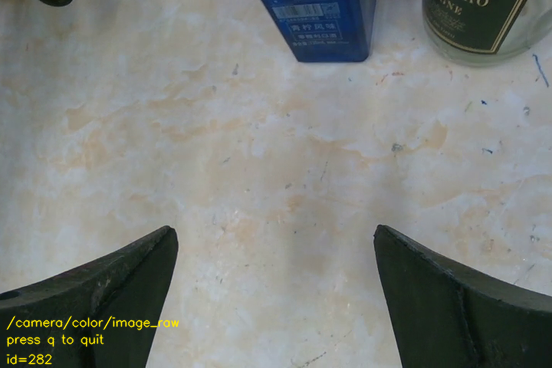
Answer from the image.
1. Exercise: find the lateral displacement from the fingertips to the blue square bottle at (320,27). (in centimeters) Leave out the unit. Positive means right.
2.7
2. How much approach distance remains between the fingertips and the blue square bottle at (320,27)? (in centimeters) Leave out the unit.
13.8
